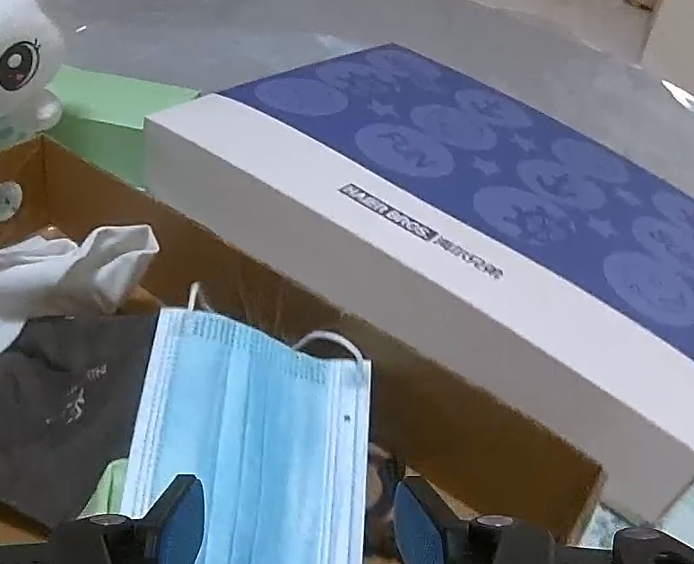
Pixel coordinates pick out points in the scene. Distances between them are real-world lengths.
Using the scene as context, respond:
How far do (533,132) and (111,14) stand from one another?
0.469 metres

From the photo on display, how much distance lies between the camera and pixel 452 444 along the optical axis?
0.272 m

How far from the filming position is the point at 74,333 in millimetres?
280

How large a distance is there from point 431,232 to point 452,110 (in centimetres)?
17.2

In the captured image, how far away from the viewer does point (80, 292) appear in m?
0.295

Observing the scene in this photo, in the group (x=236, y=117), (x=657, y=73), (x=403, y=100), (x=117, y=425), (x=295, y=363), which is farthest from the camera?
(x=657, y=73)

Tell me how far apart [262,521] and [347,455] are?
0.045m

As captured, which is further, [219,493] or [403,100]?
[403,100]

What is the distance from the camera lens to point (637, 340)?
1.003 feet

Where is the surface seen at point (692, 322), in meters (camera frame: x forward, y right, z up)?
(0.330, 0.188, -0.019)

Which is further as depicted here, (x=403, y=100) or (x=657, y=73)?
(x=657, y=73)

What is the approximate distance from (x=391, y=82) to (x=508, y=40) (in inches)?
16.93

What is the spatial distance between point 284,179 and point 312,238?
3.7cm

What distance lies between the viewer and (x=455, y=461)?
0.903 feet

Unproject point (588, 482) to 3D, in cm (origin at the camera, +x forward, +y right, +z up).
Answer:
(23.5, 9.3, -7.4)

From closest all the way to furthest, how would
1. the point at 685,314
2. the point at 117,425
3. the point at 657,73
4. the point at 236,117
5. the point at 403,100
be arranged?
the point at 117,425
the point at 685,314
the point at 236,117
the point at 403,100
the point at 657,73

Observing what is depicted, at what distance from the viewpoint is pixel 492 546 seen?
92mm

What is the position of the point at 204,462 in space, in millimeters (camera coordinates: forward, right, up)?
(221, -49, -62)

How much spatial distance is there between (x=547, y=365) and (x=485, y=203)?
0.123m

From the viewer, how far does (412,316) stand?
0.322 m

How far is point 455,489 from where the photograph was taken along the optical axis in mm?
281

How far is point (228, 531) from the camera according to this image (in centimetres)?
21.2

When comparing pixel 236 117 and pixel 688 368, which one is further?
pixel 236 117
